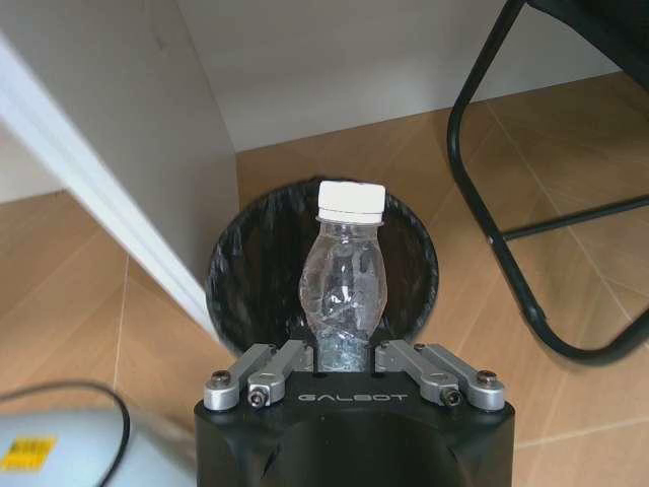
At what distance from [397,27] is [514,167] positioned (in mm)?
379

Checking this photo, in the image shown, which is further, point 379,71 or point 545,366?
point 379,71

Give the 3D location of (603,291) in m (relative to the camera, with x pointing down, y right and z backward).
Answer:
(0.080, 0.494, -0.684)

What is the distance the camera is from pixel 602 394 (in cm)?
60.1

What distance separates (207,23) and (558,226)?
29.40 inches

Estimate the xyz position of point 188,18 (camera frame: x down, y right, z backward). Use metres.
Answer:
(-0.392, -0.227, -0.680)

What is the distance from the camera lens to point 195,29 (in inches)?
27.47

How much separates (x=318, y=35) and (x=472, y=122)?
1.376 feet

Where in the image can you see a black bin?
(259, 266)

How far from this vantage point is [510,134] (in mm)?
899

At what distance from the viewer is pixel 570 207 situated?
77.8 cm

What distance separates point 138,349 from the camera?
713mm

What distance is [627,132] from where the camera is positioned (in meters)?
0.86

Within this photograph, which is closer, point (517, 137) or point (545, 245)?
point (545, 245)

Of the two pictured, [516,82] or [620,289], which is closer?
[620,289]

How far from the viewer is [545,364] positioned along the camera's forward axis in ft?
2.07

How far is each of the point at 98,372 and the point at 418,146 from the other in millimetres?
792

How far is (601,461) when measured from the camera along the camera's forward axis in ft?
1.81

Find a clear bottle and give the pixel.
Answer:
(345,279)
